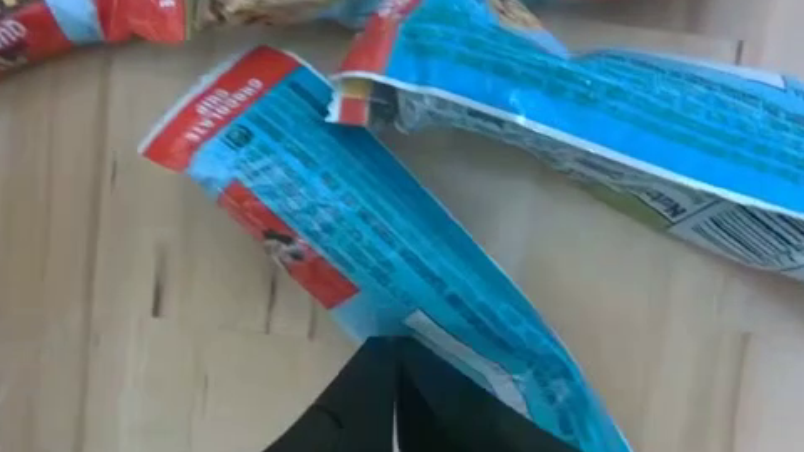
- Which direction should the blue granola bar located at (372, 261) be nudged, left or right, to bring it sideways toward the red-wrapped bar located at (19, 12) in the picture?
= left
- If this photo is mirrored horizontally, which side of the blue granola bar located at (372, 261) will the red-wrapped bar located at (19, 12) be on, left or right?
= right
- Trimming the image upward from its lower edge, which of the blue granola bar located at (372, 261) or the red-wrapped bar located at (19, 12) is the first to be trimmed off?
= the blue granola bar
